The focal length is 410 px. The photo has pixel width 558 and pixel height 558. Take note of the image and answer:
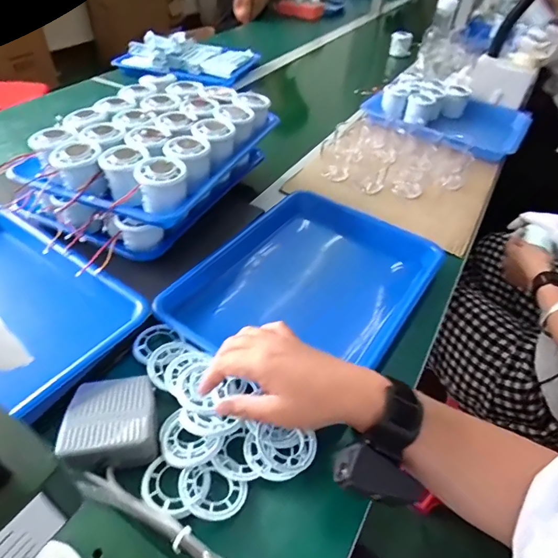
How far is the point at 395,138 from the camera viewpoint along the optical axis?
0.822 metres

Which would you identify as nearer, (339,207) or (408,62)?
(339,207)

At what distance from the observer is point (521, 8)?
98.0 centimetres

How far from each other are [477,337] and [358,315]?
253 mm

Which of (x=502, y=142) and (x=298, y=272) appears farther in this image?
(x=502, y=142)

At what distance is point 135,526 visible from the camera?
0.298 m

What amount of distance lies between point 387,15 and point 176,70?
151.3 cm

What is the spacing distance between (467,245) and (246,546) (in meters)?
0.505

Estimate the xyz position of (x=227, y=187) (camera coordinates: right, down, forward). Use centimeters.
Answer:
(-8.1, -14.4, 65.1)

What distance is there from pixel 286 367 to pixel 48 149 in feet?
1.353

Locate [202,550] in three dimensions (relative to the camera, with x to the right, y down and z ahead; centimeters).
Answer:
(-5.3, 18.9, 28.7)

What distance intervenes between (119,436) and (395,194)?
581 mm

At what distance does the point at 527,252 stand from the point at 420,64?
584 millimetres

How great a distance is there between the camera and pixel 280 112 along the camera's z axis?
6.797 ft

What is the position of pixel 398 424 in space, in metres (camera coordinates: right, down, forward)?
(0.092, 0.112, 0.318)

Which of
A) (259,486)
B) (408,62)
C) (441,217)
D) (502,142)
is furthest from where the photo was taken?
(408,62)

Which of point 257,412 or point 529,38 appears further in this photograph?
point 529,38

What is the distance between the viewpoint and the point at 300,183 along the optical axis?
76.6 cm

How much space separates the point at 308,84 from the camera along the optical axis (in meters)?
1.967

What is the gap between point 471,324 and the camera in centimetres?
81.0

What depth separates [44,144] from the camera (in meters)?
0.521

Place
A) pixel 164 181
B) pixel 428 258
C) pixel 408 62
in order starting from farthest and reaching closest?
pixel 408 62 > pixel 428 258 > pixel 164 181

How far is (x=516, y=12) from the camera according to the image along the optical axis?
102.6 cm
